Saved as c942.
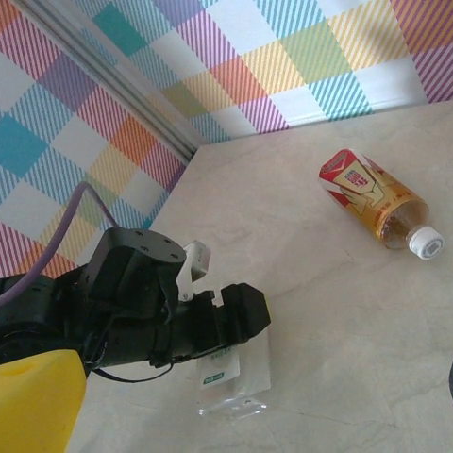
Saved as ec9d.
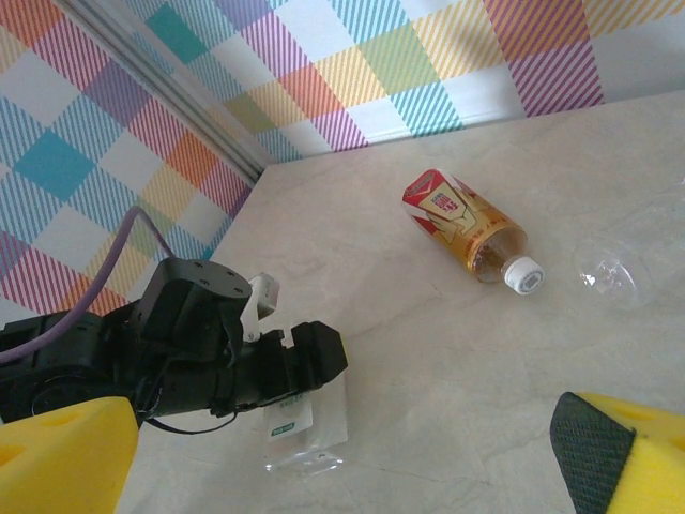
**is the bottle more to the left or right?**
right

